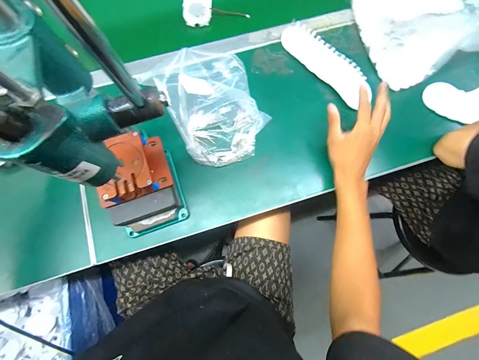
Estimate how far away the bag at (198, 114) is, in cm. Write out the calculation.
Edges: (180, 50), (248, 158)
Real size ~ 24.2 cm
Apparent size = sqrt((248 - 180)**2 + (158 - 50)**2) = 128 px
Focal length ~ 220 px
Depth = focal length * real size / apparent size = 220 * 24.2 / 128 = 41.6 cm
